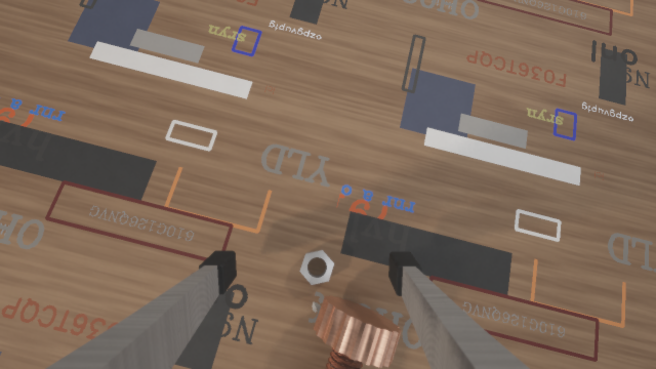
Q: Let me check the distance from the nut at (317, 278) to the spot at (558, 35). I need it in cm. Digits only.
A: 23.2
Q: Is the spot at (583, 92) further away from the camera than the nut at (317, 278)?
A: yes
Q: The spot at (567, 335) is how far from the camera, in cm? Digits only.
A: 15.1
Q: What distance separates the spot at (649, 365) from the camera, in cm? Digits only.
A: 15.0
